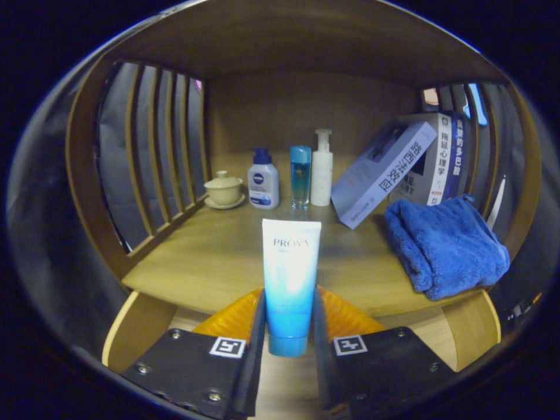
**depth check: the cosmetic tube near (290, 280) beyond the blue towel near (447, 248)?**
no

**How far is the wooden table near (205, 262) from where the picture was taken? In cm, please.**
23.7

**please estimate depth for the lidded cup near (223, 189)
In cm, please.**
40.3

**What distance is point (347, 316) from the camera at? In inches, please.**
3.6

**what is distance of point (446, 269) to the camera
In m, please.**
0.134

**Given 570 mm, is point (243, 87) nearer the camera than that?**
yes

